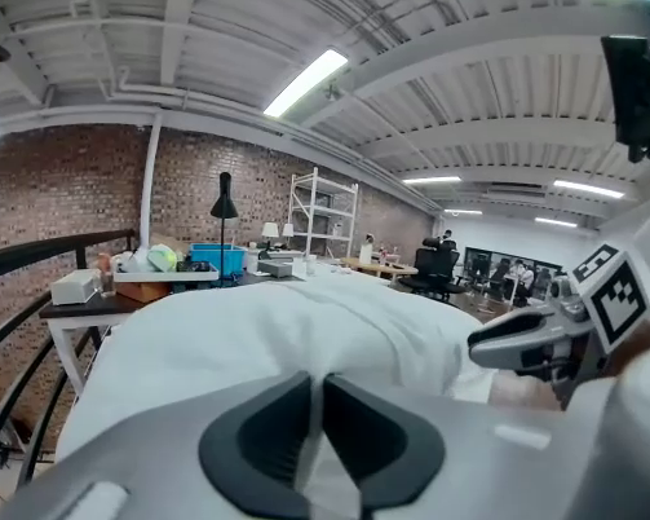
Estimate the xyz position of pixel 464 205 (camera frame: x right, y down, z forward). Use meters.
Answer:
(4.304, -1.747, 5.362)

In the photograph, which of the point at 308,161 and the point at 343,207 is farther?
the point at 343,207

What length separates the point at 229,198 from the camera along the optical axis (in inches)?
31.74

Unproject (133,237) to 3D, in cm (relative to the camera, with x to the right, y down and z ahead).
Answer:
(-241.1, -34.5, 184.2)

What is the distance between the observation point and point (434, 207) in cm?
581.0

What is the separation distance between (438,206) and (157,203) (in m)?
6.739

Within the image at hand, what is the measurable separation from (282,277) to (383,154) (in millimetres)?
3425

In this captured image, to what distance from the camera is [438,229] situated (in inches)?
236.20

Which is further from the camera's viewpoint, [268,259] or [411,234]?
[411,234]

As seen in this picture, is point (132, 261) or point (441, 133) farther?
point (441, 133)

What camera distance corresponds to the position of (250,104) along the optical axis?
7.757 ft

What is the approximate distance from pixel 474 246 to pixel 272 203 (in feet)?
19.663

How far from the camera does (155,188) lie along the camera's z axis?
1949 millimetres

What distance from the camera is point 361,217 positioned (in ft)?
14.605

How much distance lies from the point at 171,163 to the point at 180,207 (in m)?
0.613

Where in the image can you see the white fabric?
(317,320)

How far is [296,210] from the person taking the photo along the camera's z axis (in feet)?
10.759

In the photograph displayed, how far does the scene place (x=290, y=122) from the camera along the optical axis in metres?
2.497
